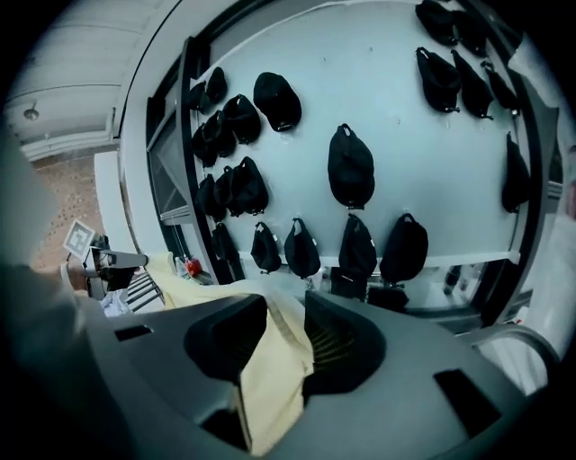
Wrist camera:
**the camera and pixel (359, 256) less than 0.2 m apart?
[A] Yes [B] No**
B

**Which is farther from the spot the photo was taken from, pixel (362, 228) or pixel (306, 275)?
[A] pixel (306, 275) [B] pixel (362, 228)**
A

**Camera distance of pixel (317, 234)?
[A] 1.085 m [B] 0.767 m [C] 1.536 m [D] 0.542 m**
D

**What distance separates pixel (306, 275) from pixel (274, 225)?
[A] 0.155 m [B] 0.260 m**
B

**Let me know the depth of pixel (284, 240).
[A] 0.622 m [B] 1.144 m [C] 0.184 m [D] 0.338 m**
A

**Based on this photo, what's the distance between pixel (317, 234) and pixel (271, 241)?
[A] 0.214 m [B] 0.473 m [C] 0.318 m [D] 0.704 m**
A

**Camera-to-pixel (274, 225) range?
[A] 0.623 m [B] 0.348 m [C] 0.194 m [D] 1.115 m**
A

